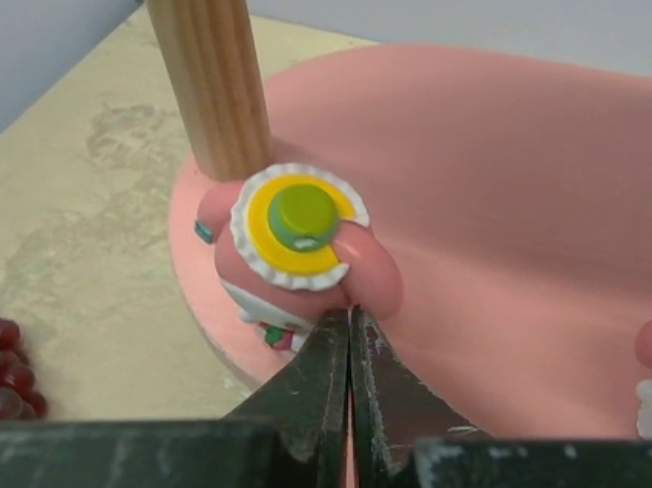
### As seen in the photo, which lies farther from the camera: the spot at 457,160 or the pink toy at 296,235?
the spot at 457,160

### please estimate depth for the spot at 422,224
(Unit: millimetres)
around 208 millimetres

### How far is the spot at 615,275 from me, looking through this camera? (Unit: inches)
around 7.5 inches

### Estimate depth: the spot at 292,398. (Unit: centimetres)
around 8.9 centimetres

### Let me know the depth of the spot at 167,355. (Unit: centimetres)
around 40.2 centimetres

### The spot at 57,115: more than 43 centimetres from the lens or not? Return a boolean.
true

